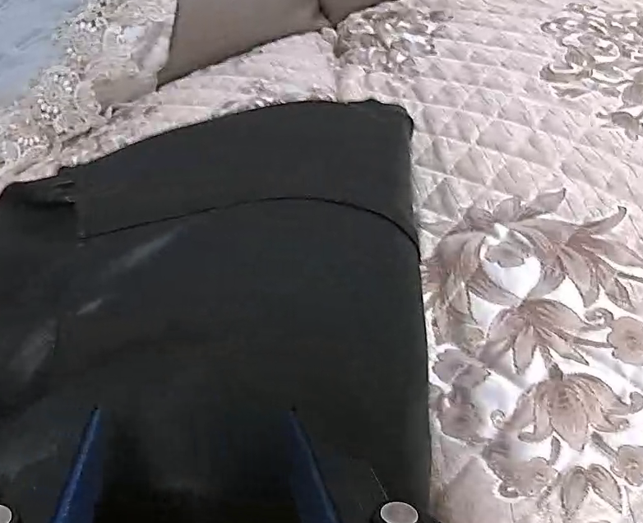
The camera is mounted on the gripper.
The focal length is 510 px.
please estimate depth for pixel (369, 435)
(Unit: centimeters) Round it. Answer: approximately 14 cm
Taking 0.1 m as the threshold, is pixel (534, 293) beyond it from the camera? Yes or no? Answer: yes
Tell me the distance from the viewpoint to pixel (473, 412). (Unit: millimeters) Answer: approximately 176 mm
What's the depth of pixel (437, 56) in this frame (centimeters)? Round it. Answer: approximately 36 cm
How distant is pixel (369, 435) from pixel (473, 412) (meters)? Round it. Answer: approximately 0.06 m
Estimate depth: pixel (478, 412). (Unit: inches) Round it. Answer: approximately 7 in
